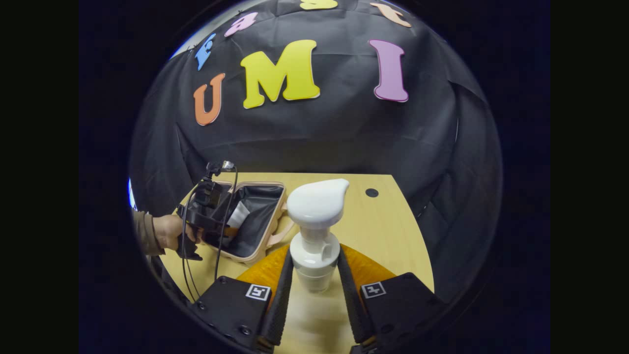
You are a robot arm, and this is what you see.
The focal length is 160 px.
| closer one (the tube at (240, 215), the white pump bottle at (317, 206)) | The white pump bottle |
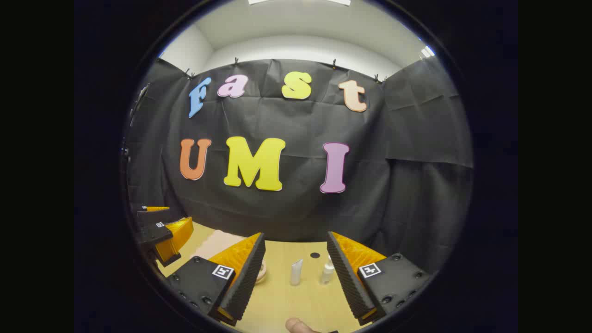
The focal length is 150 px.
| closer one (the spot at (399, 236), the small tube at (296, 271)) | The small tube at (296, 271) |
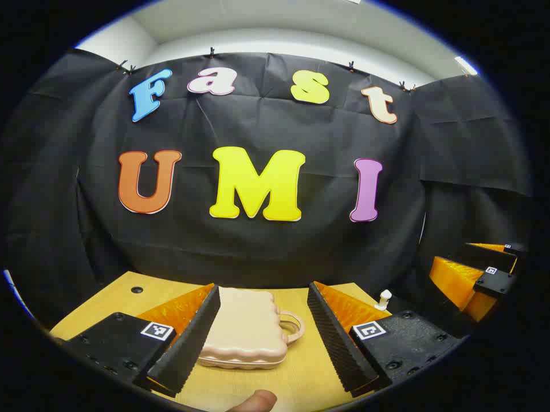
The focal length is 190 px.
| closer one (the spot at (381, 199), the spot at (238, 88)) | The spot at (238, 88) |
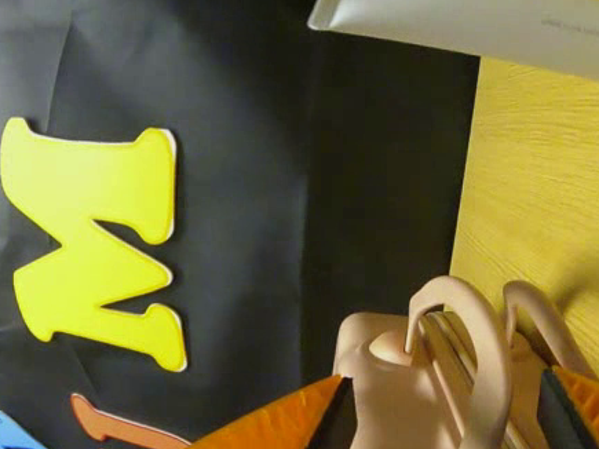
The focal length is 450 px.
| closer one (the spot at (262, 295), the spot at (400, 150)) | The spot at (400, 150) |
